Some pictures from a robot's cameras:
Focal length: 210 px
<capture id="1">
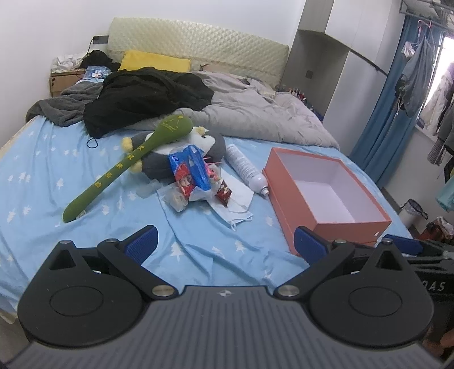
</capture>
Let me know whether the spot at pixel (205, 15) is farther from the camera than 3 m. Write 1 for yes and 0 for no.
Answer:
0
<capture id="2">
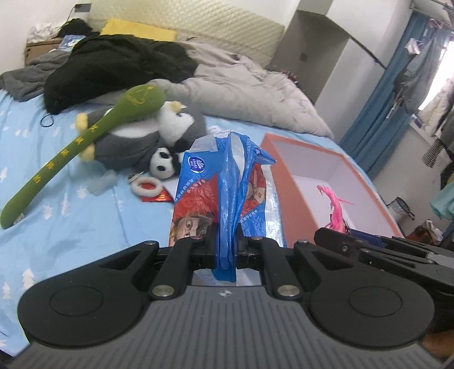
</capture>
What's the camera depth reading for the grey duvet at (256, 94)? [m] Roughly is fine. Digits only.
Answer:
0.8
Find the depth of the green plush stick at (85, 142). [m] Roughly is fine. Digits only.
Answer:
0.3
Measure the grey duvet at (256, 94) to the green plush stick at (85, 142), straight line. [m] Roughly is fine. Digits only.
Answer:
0.7
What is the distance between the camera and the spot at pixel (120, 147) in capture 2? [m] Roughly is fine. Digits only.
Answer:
0.4
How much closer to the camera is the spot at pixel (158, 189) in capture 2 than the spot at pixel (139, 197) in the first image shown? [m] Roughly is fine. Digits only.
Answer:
0.1
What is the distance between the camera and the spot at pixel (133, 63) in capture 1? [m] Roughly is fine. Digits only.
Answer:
1.5
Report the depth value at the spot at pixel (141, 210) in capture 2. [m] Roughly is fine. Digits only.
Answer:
0.4
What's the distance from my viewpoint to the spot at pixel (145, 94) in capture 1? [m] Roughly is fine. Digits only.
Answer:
0.7
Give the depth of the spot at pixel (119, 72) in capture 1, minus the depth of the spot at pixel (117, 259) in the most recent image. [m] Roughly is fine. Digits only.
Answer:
0.7
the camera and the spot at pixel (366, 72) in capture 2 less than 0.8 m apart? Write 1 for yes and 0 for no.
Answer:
0
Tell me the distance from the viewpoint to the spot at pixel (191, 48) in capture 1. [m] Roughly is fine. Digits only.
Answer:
1.7
